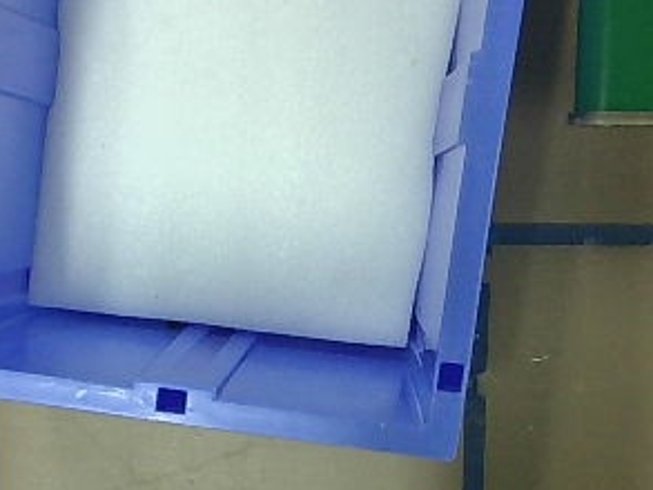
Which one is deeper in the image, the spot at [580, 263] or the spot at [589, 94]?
the spot at [580, 263]
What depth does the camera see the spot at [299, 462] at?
about 19.5 inches
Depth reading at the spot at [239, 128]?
about 17.8 inches
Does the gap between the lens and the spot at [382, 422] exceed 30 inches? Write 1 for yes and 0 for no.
0
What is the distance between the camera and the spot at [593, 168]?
about 18.9 inches
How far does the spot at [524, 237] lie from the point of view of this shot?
about 19.1 inches
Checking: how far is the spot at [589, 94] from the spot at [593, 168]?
about 2.7 inches
